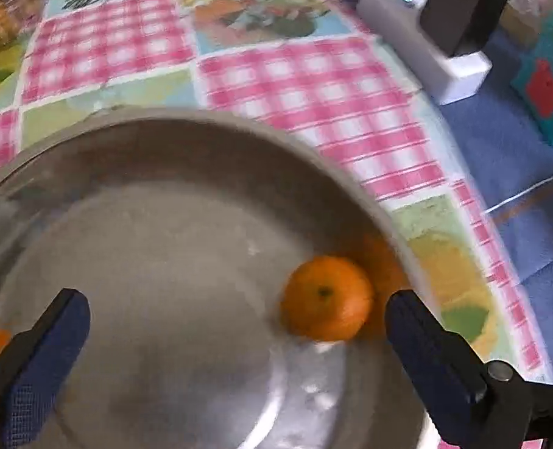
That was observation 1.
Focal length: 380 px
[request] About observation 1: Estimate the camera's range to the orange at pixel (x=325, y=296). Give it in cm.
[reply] 14.6 centimetres
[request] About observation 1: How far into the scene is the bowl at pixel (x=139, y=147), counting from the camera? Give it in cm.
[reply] 17.4 centimetres
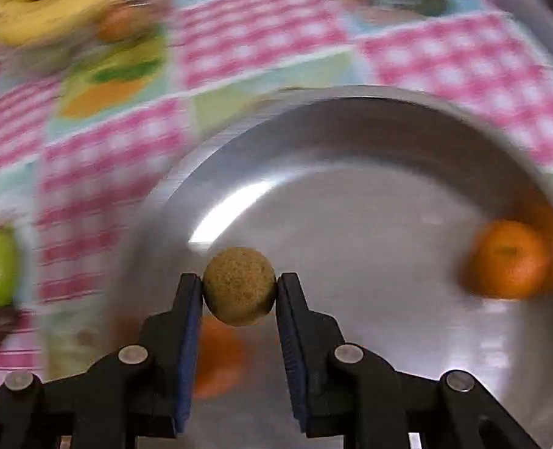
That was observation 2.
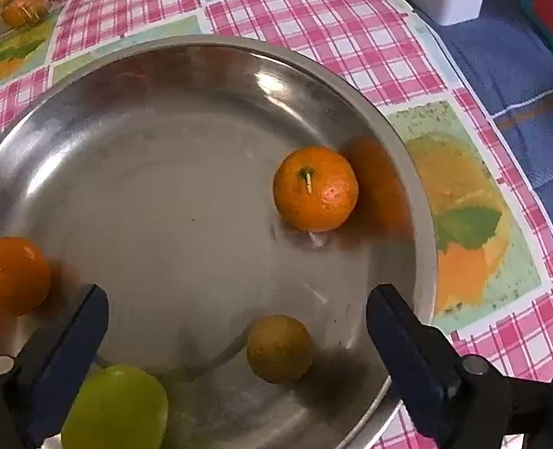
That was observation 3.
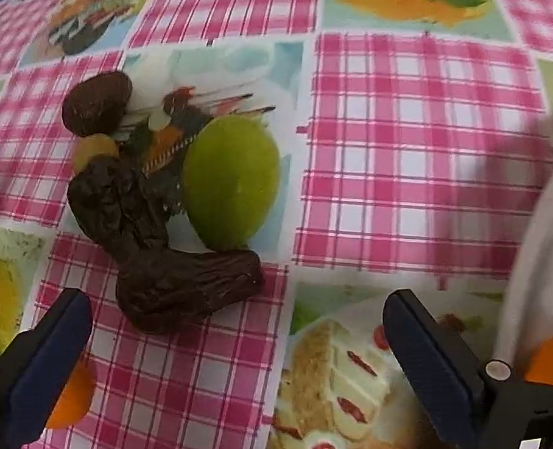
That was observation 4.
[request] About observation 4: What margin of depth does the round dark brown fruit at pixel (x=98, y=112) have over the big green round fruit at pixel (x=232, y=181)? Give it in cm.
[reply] 3.5 centimetres
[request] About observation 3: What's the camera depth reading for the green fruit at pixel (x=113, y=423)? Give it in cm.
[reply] 11.1 centimetres
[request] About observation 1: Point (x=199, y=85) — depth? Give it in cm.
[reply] 21.2 centimetres
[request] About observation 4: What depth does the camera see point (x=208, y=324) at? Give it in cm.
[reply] 14.5 centimetres
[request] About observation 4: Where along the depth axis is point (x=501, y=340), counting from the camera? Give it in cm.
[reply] 9.6 centimetres
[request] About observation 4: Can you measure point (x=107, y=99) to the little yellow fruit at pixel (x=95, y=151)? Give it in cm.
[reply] 3.0 centimetres
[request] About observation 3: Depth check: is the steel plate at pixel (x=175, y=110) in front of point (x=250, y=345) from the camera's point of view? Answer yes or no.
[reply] No
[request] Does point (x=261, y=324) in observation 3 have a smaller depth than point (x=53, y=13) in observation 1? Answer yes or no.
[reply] Yes
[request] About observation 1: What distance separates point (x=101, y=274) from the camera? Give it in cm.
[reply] 16.7 centimetres
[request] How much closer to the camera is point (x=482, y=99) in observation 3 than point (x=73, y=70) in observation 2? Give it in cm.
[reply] 9.8 centimetres
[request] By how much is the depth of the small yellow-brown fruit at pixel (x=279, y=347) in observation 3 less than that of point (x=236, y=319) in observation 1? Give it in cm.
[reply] 3.4 centimetres
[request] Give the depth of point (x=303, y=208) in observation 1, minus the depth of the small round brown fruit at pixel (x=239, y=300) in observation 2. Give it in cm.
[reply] 6.0 centimetres
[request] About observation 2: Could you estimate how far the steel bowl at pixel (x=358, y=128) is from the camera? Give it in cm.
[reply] 19.0 centimetres
